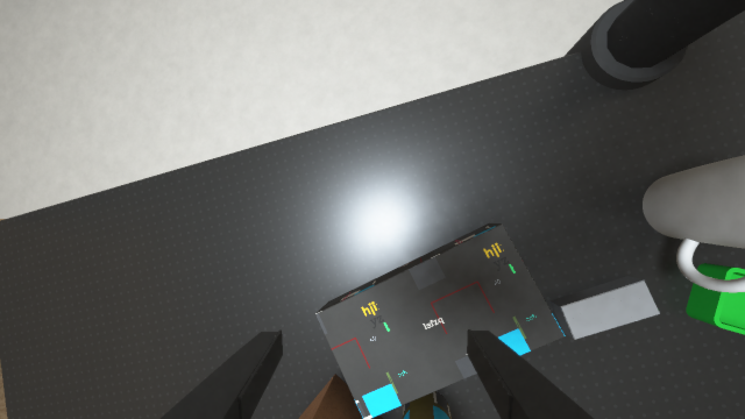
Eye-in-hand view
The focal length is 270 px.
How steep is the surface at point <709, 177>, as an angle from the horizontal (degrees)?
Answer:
87 deg.
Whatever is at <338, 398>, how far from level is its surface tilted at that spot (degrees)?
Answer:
90 deg.
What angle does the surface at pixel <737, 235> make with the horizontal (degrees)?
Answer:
87 deg.
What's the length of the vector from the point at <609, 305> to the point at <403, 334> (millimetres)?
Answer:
207mm.
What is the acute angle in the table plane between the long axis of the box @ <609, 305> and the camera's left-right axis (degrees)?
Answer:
21 deg.
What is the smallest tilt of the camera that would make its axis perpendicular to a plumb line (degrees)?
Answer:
81 deg.
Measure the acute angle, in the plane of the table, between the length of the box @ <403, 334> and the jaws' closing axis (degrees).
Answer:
27 deg.
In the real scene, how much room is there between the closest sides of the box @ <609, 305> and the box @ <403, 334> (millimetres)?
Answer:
15mm.
